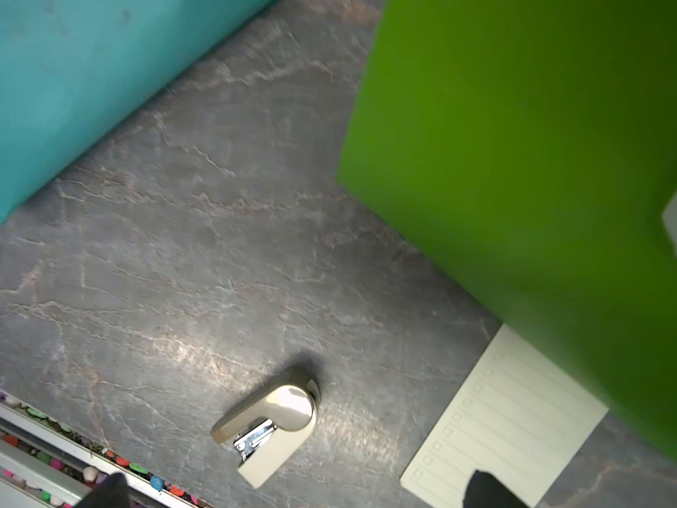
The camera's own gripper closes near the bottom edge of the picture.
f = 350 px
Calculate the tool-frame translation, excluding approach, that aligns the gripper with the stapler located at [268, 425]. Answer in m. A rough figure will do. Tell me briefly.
Move the gripper 0.02 m left and 0.06 m down.

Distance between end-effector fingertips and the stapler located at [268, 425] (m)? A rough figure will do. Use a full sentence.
The distance separating the stapler located at [268, 425] from the fingertips is 0.11 m.

